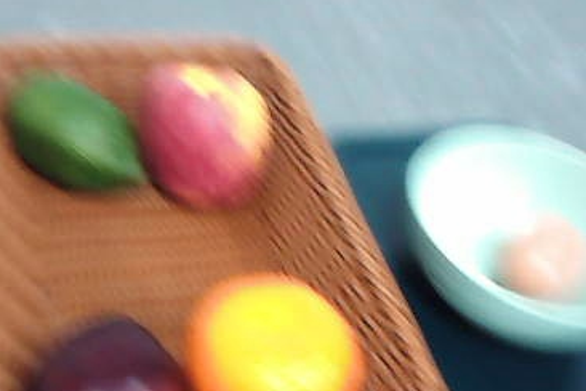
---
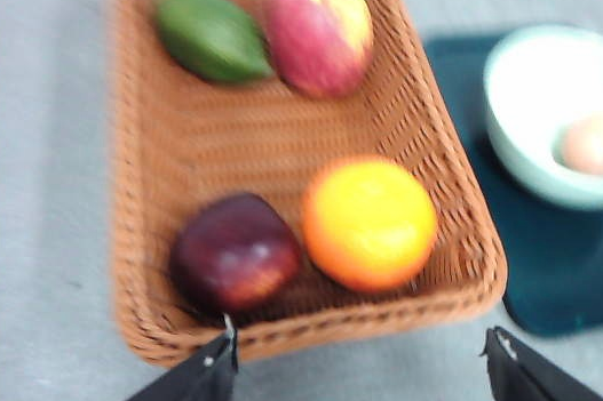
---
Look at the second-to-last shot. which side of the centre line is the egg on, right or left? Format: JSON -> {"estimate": "right"}
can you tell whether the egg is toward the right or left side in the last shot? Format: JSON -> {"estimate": "right"}
